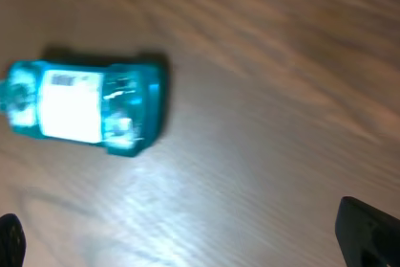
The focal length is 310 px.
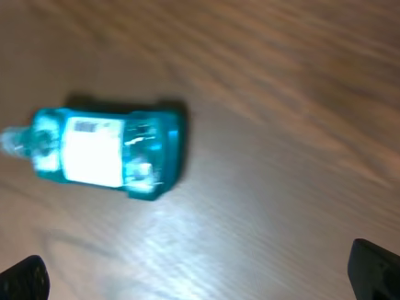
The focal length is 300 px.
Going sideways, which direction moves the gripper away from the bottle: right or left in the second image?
right
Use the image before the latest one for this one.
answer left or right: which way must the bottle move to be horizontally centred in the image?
right
